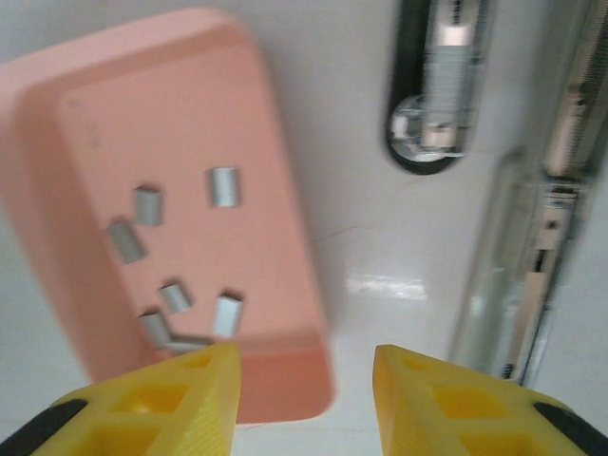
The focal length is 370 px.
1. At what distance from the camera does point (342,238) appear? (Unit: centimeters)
approximately 18.9 centimeters
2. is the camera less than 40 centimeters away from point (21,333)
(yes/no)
yes
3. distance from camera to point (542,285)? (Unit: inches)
approximately 5.9 inches
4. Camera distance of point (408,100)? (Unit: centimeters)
approximately 15.2 centimeters
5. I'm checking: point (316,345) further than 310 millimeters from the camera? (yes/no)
no
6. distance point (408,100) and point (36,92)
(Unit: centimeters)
approximately 16.6 centimeters
